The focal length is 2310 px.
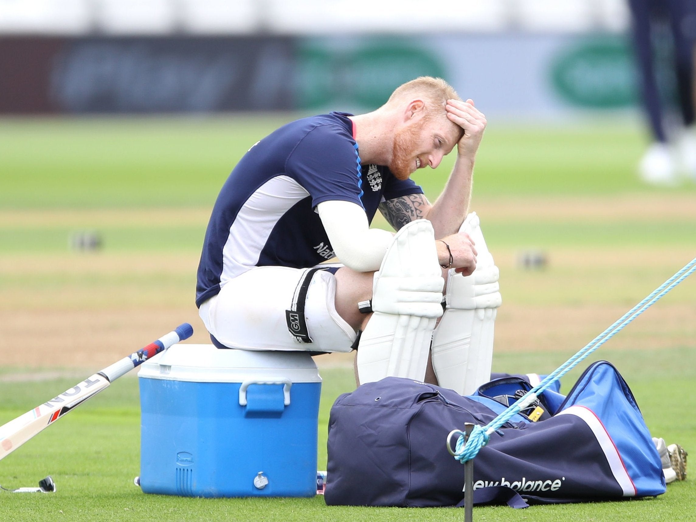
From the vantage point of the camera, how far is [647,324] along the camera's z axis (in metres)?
17.9

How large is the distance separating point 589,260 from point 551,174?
29293mm

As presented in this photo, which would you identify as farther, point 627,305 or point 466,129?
point 627,305

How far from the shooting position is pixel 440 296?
25.0 feet

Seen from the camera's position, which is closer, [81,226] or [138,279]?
[138,279]

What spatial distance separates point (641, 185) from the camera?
166ft

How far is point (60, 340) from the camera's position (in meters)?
17.0

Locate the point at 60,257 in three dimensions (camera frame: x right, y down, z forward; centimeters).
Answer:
(-354, -4, 2839)

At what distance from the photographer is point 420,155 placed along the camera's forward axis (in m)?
8.40

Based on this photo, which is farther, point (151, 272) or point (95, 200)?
point (95, 200)

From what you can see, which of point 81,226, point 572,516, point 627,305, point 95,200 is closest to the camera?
point 572,516

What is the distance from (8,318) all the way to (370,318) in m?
11.8

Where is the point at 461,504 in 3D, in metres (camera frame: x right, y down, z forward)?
(0.35, 0.74, 7.05)

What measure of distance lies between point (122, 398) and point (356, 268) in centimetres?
527

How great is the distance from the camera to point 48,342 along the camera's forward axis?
1680 centimetres

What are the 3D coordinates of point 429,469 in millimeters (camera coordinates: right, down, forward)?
(246, 631, 6988)

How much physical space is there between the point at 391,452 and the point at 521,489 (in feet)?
1.40

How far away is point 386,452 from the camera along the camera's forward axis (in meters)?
6.98

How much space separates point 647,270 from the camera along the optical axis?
24.5 metres

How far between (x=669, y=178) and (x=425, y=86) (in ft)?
146

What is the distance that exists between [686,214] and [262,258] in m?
31.1

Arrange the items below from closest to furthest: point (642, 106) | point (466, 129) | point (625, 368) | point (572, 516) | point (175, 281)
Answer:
point (572, 516) < point (466, 129) < point (625, 368) < point (175, 281) < point (642, 106)

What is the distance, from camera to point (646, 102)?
52.8 m
